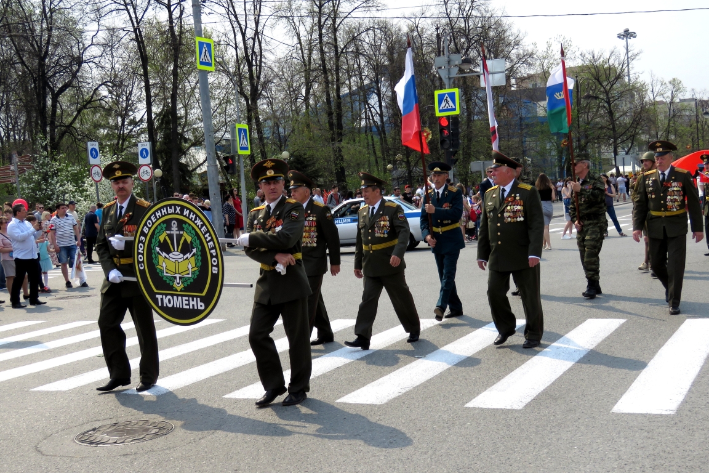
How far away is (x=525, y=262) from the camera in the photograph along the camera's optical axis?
725cm

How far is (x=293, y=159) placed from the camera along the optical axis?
34906 millimetres

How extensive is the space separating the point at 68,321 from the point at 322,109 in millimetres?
32369

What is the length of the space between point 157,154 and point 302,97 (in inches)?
391

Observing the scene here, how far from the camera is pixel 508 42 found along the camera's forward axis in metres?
43.7

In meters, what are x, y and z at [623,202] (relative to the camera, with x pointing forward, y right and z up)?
(47.09, 17.52, 2.18)

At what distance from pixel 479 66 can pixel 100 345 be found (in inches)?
1385

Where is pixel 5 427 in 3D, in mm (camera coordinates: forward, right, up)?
(5547, -2677, -1465)

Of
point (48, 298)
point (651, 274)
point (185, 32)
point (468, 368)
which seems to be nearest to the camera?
point (468, 368)

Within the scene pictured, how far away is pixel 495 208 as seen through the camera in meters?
7.51

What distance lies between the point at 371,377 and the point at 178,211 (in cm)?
224

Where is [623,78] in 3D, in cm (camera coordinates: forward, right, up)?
(6438, 2396, 1404)

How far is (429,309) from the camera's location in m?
10.0

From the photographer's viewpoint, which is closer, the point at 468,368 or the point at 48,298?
the point at 468,368

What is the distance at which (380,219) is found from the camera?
802 centimetres

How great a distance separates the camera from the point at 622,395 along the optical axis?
5.35 metres

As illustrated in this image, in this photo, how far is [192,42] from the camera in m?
39.5

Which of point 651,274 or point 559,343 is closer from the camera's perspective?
point 559,343

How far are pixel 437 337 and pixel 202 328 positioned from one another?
3322 mm

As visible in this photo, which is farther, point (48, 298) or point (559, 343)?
point (48, 298)

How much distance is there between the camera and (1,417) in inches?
231

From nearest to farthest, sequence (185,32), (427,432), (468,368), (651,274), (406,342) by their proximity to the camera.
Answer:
1. (427,432)
2. (468,368)
3. (406,342)
4. (651,274)
5. (185,32)

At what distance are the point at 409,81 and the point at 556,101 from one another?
6.84 ft
